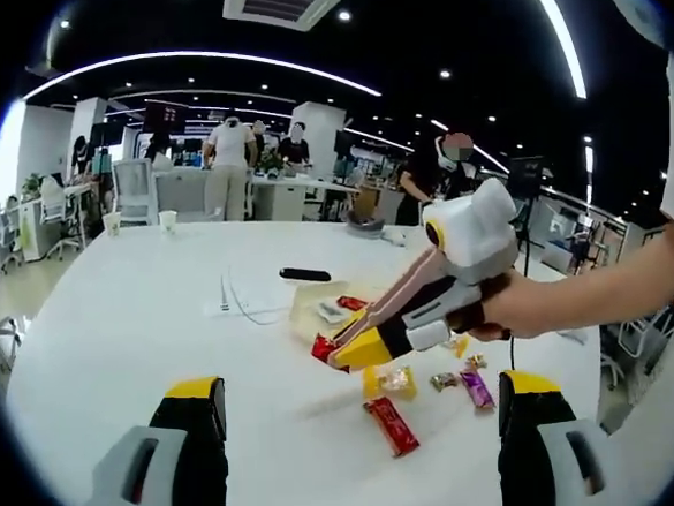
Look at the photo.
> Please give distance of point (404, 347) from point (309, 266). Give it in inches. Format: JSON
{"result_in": 18.7}
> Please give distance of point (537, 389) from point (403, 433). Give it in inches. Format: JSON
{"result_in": 8.1}
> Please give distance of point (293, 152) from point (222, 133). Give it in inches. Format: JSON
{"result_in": 78.2}
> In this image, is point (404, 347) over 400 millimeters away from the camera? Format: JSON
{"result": false}
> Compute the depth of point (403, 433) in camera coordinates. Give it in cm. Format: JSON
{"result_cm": 20.9}
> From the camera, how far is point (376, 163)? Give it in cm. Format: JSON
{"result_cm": 577.3}
